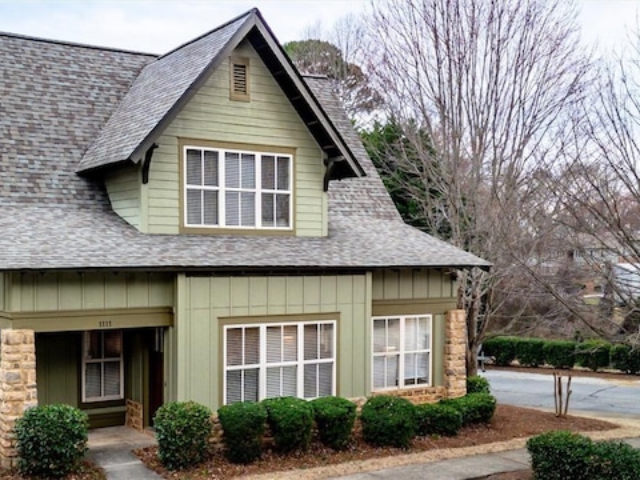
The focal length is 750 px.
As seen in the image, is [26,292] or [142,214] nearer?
[26,292]

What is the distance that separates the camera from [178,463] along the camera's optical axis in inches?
461

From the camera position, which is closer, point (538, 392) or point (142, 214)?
point (142, 214)

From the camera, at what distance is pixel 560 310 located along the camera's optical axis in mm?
18143

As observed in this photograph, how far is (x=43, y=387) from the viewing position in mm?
13610

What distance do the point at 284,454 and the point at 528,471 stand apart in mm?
4077

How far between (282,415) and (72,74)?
9243mm

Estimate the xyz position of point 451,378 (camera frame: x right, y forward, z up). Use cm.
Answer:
(282, 1621, -297)

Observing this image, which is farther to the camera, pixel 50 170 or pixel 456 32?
pixel 456 32

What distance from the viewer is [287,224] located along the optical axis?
15.2m

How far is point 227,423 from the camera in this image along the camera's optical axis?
39.8 ft

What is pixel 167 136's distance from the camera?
1385cm

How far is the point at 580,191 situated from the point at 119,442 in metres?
8.84

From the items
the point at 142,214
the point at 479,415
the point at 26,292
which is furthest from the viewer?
the point at 479,415

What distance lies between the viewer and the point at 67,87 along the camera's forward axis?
1618 cm

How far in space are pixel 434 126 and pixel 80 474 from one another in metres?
13.3

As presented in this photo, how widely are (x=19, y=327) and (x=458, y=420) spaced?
8.57 metres

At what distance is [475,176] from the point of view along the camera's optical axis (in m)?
19.1

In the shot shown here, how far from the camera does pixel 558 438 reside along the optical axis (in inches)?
441

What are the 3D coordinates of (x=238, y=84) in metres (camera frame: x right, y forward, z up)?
(-1.63, 14.71, 3.08)

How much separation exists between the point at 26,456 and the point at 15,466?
0.54 m

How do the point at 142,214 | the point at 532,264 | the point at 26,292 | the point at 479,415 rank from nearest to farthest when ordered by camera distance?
1. the point at 26,292
2. the point at 142,214
3. the point at 479,415
4. the point at 532,264

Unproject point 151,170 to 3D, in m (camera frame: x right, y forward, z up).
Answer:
(-3.12, 13.64, 1.30)
